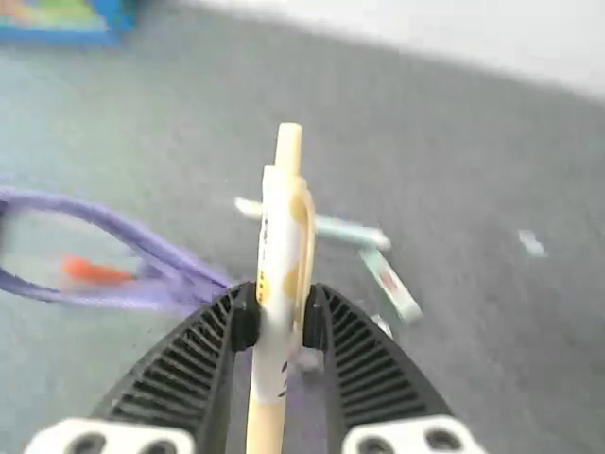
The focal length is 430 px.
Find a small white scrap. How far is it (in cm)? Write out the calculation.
Location: (534, 248)
Edges: (521, 230), (542, 257)
Span in pixels = √((542 − 521)² + (257 − 230)²) = 34 px
Real span ≈ 3.0 cm
Depth = focal length × real span ÷ span in pixels = 430 × 3.0 ÷ 34 = 37.9 cm
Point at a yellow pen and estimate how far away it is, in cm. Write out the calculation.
Location: (286, 243)
Edges: (256, 287), (308, 290)
Span in pixels = √((308 − 256)² + (290 − 287)²) = 52 px
Real span ≈ 1.6 cm
Depth = focal length × real span ÷ span in pixels = 430 × 1.6 ÷ 52 = 13.2 cm
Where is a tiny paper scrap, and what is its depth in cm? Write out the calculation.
Location: (406, 306)
Edges: (368, 250), (414, 319)
Span in pixels = √((414 − 368)² + (319 − 250)²) = 83 px
Real span ≈ 7.3 cm
Depth = focal length × real span ÷ span in pixels = 430 × 7.3 ÷ 83 = 37.8 cm
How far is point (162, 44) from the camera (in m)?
0.561
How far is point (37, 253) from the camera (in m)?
0.418
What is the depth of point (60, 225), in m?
0.434
